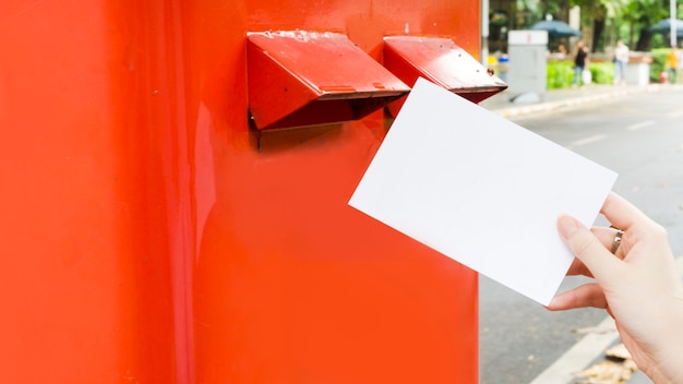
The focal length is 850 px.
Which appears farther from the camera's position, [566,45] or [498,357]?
[566,45]

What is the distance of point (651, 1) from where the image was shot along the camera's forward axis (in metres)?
37.4

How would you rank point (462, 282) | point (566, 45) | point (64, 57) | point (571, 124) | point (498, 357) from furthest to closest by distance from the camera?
1. point (566, 45)
2. point (571, 124)
3. point (498, 357)
4. point (462, 282)
5. point (64, 57)

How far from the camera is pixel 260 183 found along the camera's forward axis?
3.76ft

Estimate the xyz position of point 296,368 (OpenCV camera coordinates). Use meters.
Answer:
(-0.07, 0.26, 1.26)

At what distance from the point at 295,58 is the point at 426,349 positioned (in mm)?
693

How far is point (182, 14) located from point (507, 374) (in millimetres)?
3115

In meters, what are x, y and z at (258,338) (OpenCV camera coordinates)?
(-0.12, 0.20, 1.18)

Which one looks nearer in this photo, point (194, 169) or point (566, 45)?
point (194, 169)

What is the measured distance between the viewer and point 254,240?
1152 mm

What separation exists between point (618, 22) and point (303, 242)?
44.1 m

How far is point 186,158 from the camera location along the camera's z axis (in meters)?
1.05

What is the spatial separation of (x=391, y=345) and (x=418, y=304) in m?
0.10

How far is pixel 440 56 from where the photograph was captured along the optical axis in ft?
4.77

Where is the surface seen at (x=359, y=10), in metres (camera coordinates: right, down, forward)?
(0.03, -0.28, 1.32)

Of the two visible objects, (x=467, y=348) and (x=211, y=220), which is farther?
(x=467, y=348)

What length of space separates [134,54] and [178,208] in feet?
0.64

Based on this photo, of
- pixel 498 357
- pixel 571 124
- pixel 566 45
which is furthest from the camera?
pixel 566 45

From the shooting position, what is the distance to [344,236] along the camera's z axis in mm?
1316

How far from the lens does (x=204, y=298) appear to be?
109cm

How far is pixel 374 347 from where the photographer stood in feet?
4.66

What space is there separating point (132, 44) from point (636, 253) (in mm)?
696

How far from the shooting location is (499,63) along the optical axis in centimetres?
2402
